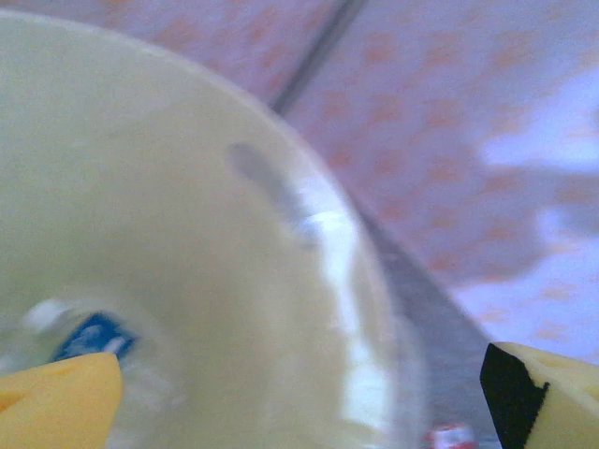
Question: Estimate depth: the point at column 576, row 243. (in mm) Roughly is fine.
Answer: 567 millimetres.

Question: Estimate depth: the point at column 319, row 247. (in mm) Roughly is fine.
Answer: 265 millimetres.

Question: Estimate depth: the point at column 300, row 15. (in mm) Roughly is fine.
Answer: 493 millimetres.

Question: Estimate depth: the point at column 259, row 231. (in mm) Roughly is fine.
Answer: 300 millimetres.

